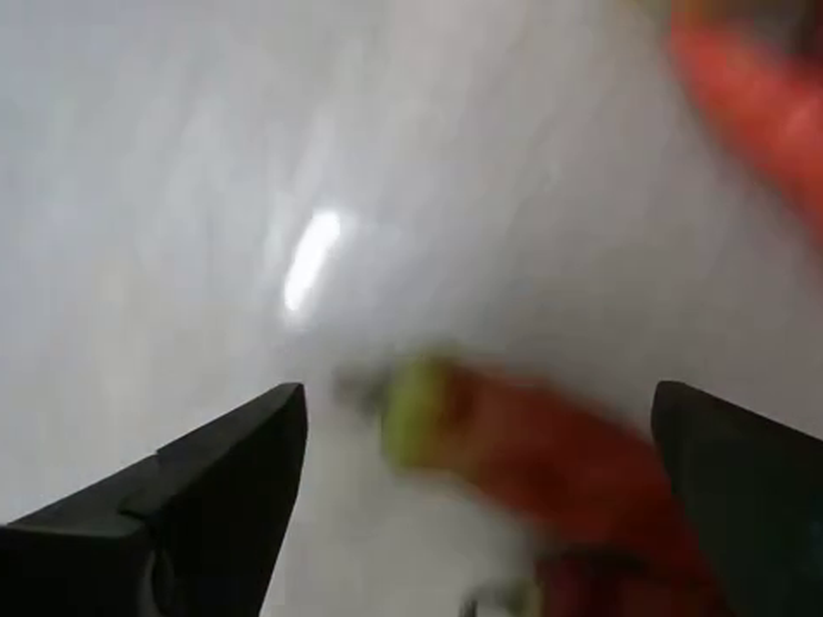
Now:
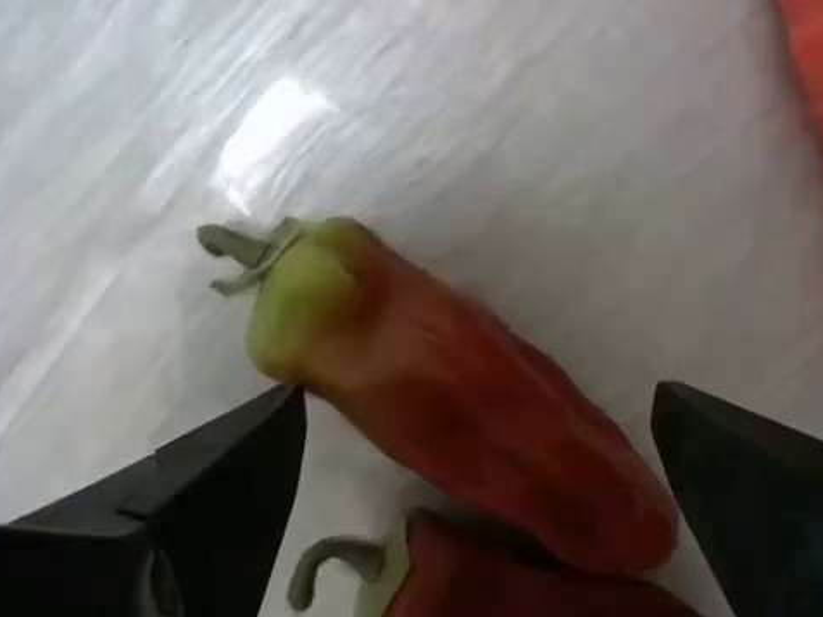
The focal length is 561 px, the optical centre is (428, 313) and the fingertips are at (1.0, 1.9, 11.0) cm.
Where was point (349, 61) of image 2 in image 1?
[371, 186]
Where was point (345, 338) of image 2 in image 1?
[452, 432]
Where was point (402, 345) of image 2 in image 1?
[495, 425]
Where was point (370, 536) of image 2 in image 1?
[503, 578]
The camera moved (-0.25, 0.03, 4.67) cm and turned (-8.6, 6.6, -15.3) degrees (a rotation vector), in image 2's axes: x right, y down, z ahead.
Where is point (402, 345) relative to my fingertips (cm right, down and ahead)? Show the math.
Match in image 1: (495, 425)
Lens distortion: small
Without the rotation = (495, 425) rotated by (8.6, -6.6, 15.3) degrees = (410, 345)
Disparity in x = 410 - 402 = 8 px, too small to triangulate
Depth ~ 11.0 cm
Right of the camera = (x - centre x) * depth / focal length = (402 - 428) * 11.0 / 561 = -0.5 cm
Down from the camera = (y - centre y) * depth / focal length = (345 - 313) * 11.0 / 561 = 0.6 cm
Offset = (right, down, depth) - fingertips = (-0.5, 0.6, 11.0) - (1.0, 1.9, 11.0) = (-1.5, -1.3, 0.0) cm
Between the fingers? maybe
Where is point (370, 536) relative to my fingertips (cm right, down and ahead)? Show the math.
Match in image 1: (503, 578)
Lens distortion: small
Without the rotation = (503, 578) rotated by (8.6, -6.6, 15.3) degrees = (379, 483)
Disparity in y = 483 - 536 = -53 px
Pixels from centre = 483 - 313 = 170 px
Depth = (focal length * move down - pixels from centre * move ahead) / disparity = (561 * 0.03 - 170 * 4.67) / (-53) = (16.83 - 793.9) / (-53) = -777.07 / (-53) = 14.7 cm
Right of the camera = (x - centre x) * depth / focal length = (370 - 428) * 14.7 / 561 = -1.5 cm
Down from the camera = (y - centre y) * depth / focal length = (536 - 313) * 14.7 / 561 = 5.8 cm
Offset = (right, down, depth) - fingertips = (-1.5, 5.8, 14.7) - (1.0, 1.9, 11.0) = (-2.5, 3.9, 3.7) cm
Between the fingers? no
